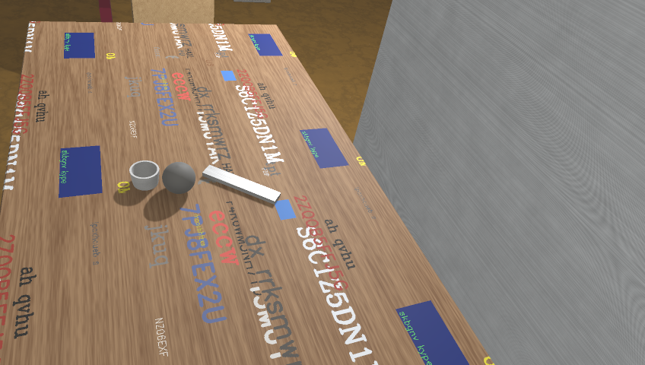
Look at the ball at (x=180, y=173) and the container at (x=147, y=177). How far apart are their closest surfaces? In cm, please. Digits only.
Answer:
0.7
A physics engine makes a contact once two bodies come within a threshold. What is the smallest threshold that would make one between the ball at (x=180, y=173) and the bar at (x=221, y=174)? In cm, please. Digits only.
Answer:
2.2
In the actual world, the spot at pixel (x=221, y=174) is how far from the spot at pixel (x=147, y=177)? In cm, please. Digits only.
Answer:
10.1
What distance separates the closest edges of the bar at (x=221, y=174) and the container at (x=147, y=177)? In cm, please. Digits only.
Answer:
5.8
